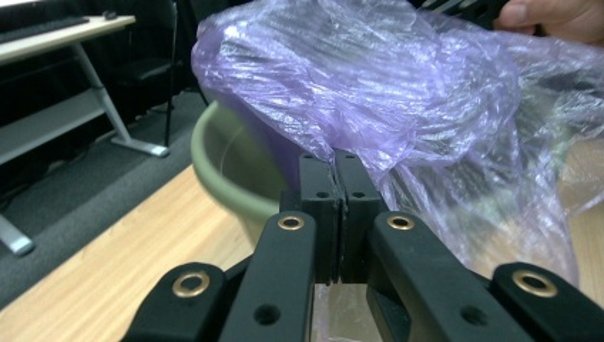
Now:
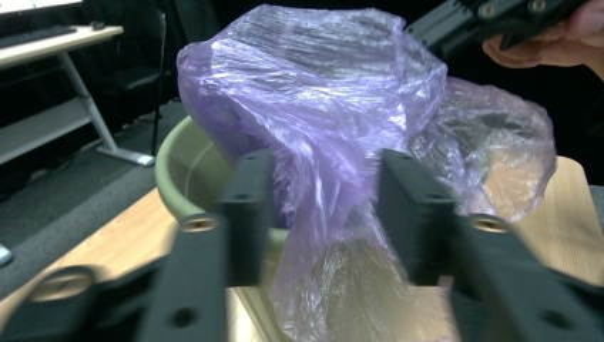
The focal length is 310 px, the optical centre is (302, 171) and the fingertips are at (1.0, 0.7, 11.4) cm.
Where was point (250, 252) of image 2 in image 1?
[330, 248]
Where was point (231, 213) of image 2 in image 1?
[312, 210]
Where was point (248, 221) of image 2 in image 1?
[331, 218]
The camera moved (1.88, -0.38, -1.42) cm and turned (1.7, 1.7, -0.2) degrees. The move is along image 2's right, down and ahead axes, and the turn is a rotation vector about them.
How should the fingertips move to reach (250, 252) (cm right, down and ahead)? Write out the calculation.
Same point in image 1: (330, 248)
Lens distortion: small
Corrected for the turn = (330, 248) rotated by (-1.7, -1.7, 0.2) degrees = (321, 258)
Shift in x = 321 − 250 = 71 px
Pixels from centre = 321 − 302 = 19 px
Depth = (focal length × move right − pixels from centre × move ahead) / shift = (310 × 1.88 − 19 × (-1.42)) / 71 = (582.8 − (-26.98)) / 71 = 609.78 / 71 = 8.6 cm
Right of the camera = (x − centre x) × depth / focal length = (250 − 302) × 8.6 / 310 = -1.4 cm
Down from the camera = (y − centre y) × depth / focal length = (252 − 171) × 8.6 / 310 = 2.2 cm
From the fingertips = (right, down, depth) − fingertips = (-1.4, 2.2, 8.6) − (1.0, 0.7, 11.4) = (-2.4, 1.5, -2.8) cm
Would the fingertips close on that exact spot? maybe
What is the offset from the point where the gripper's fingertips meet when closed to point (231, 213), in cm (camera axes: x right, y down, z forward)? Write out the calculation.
Same point in image 1: (312, 210)
Lens distortion: small
Corrected for the turn = (312, 210) rotated by (-1.7, -1.7, 0.2) degrees = (303, 219)
Shift in x = 303 − 231 = 72 px
Pixels from centre = 303 − 302 = 1 px
Depth = (focal length × move right − pixels from centre × move ahead) / shift = (310 × 1.88 − 1 × (-1.42)) / 72 = (582.8 − (-1.42)) / 72 = 584.22 / 72 = 8.1 cm
Right of the camera = (x − centre x) × depth / focal length = (231 − 302) × 8.1 / 310 = -1.9 cm
Down from the camera = (y − centre y) × depth / focal length = (213 − 171) × 8.1 / 310 = 1.1 cm
From the fingertips = (right, down, depth) − fingertips = (-1.9, 1.1, 8.1) − (1.0, 0.7, 11.4) = (-2.9, 0.4, -3.3) cm
Would the fingertips close on that exact spot? maybe
